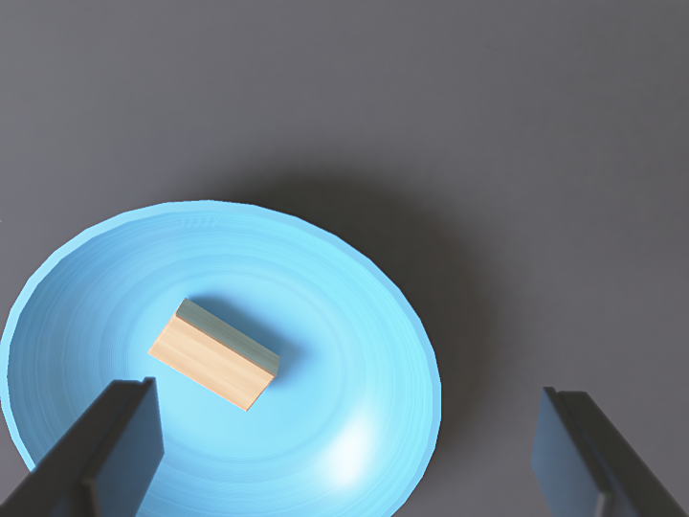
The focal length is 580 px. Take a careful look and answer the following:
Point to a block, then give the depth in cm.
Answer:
(215, 355), 20.2 cm

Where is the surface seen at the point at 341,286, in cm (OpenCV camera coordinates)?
(-0.1, 1.0, 19.9)

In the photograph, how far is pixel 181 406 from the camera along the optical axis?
0.227 metres

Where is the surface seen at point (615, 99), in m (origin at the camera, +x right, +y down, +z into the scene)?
(0.089, -0.052, 0.188)

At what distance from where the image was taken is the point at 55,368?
8.10 inches

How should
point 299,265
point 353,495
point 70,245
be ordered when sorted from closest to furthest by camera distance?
point 70,245 → point 299,265 → point 353,495

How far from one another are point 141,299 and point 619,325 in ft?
0.585

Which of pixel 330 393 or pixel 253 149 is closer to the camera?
pixel 253 149

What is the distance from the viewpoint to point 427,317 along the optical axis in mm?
217

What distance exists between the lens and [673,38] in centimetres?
18.1

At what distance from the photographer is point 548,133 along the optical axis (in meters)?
0.192

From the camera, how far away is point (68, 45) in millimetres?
182

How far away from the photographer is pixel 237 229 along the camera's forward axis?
0.611 ft

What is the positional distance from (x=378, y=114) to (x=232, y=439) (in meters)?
0.140

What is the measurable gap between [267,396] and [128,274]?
0.071 meters

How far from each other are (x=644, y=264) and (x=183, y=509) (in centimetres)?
20.1

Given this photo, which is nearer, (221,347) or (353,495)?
(221,347)

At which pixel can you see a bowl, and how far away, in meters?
[276, 292], 0.209 meters

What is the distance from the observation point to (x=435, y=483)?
0.246 m
